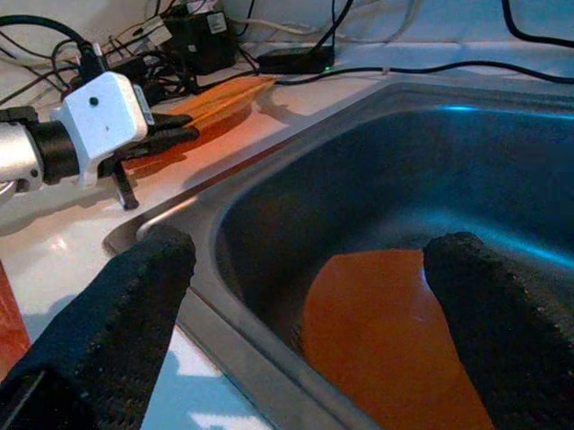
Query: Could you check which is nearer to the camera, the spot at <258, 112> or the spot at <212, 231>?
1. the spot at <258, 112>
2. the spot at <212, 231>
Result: 2
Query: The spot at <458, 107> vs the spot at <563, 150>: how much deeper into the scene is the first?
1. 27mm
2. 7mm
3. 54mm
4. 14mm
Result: 3
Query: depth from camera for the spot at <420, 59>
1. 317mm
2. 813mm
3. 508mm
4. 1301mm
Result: 3
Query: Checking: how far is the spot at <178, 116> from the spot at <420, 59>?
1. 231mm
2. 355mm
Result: 2
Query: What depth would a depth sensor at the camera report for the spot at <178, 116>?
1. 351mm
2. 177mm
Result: 1
